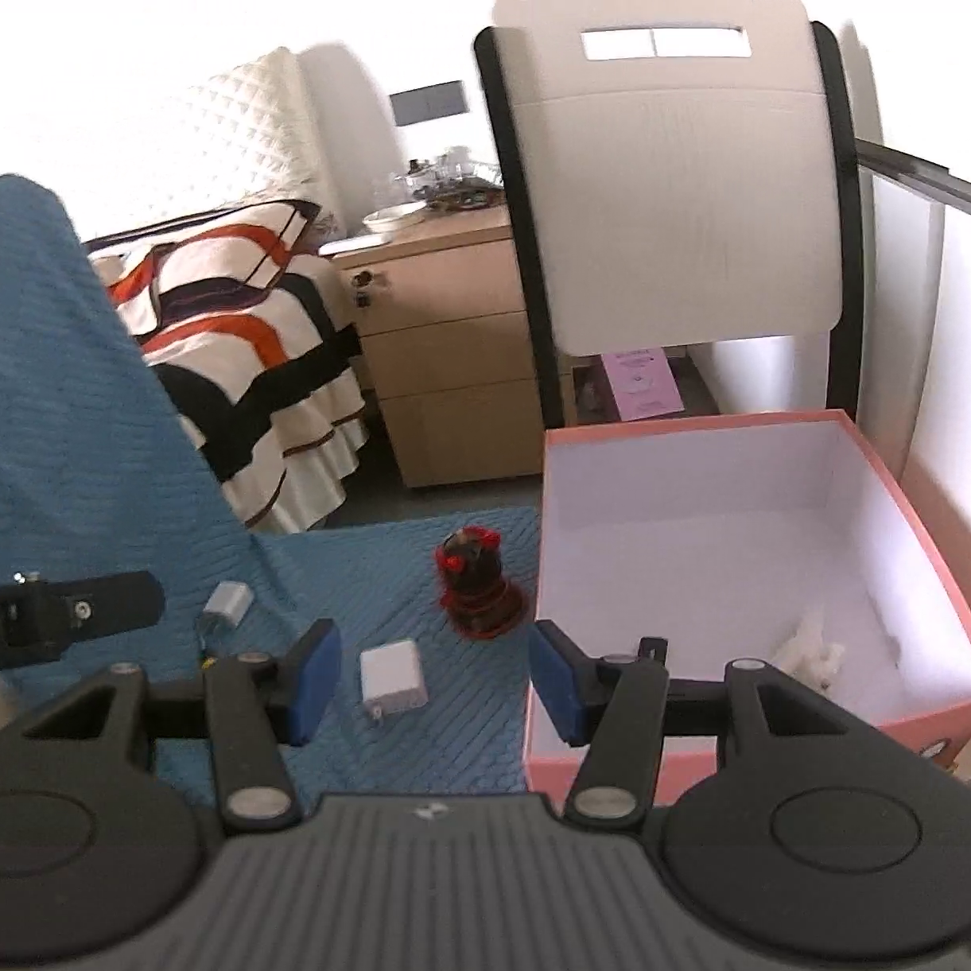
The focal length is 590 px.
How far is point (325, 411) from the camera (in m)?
1.099
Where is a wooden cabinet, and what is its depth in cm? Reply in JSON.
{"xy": [457, 359], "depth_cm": 115.0}
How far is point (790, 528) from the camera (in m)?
0.521
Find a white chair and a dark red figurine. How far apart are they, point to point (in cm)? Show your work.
White chair: at (688, 192), depth ≈ 43.1 cm
Dark red figurine: at (479, 585), depth ≈ 50.1 cm
Difference across the image ≈ 38.6 cm
Depth difference = 50.1 − 43.1 = 7.0 cm
Total distance = √(difference across the image² + depth difference²) = √(38.6² + 7.0²) = 39.2 cm
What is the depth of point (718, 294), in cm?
47.7
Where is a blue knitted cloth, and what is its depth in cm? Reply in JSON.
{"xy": [441, 740], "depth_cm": 44.2}
